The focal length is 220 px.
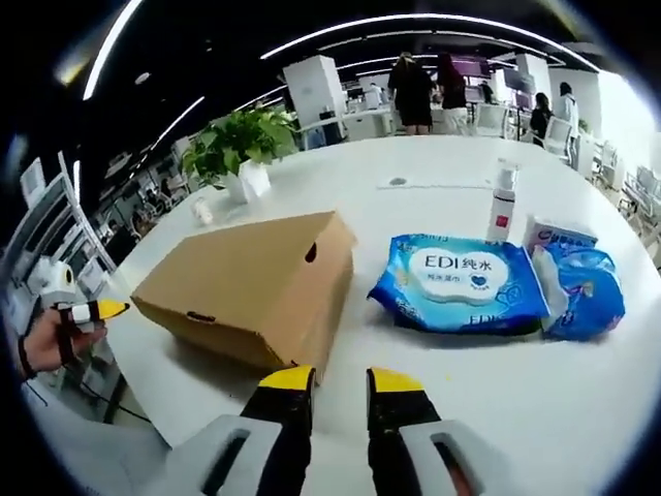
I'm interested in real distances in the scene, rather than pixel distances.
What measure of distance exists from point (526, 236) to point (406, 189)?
0.902 feet

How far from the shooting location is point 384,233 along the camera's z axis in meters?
0.33

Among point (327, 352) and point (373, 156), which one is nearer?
point (327, 352)

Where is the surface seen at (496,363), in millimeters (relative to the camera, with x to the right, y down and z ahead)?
(143, 89, 147)

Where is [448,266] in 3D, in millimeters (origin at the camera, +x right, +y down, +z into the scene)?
(113, 0, 207)

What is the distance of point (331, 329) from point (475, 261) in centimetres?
16.7

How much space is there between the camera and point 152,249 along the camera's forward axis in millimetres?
709

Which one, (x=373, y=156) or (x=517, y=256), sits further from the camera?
(x=373, y=156)

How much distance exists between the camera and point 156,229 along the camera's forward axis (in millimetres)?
1002

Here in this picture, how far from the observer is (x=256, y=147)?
519 millimetres

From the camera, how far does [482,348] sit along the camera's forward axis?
6.42 inches

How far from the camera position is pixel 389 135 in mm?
2845

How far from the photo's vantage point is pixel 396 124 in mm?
2437

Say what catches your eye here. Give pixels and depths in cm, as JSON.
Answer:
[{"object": "closed shoe box", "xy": [247, 288], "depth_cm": 15.2}]

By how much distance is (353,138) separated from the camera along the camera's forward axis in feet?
9.27

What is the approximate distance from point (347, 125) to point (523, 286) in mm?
3282

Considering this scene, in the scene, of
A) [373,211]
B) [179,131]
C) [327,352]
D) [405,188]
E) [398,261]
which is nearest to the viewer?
[327,352]

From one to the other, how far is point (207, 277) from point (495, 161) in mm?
720
